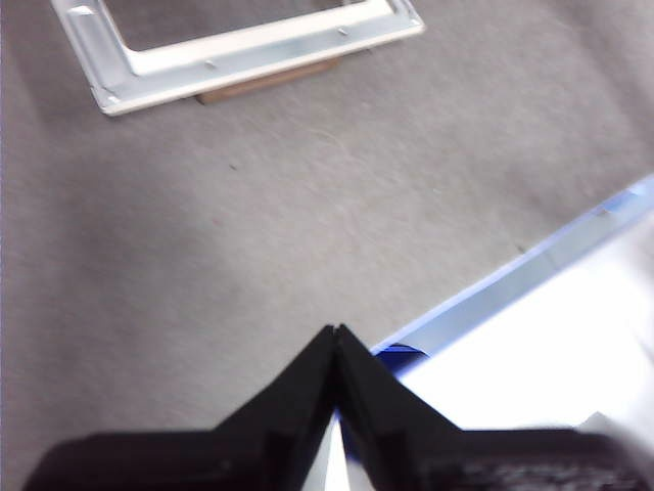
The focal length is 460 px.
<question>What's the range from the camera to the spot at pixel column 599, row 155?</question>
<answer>It's about 50.1 centimeters away.</answer>
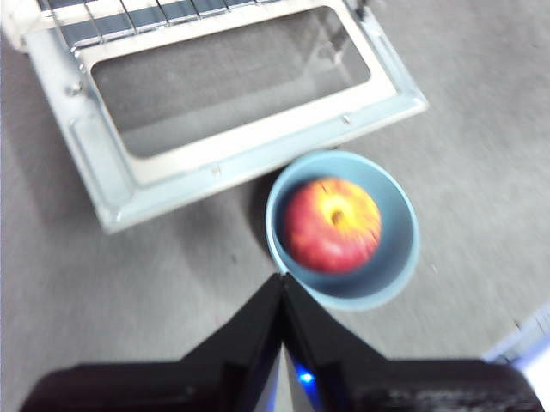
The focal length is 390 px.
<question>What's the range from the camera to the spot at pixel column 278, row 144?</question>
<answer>It's about 31.0 centimeters away.</answer>
